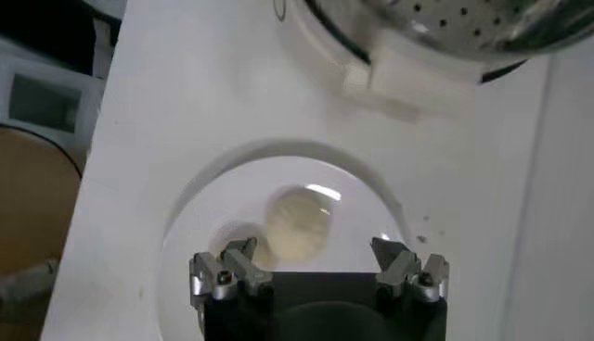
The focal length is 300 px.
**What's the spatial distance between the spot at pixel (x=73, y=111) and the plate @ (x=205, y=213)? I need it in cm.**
Approximately 70.9cm.

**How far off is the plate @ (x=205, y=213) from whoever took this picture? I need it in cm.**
It's about 36.6cm away.

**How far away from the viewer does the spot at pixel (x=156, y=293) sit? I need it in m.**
The spot at pixel (x=156, y=293) sits about 0.359m away.

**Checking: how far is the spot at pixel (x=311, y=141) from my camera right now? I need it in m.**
Maybe 0.401m.

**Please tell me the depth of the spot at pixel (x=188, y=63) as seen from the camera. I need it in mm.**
Approximately 384mm.

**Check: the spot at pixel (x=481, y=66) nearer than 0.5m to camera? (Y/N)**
Y.

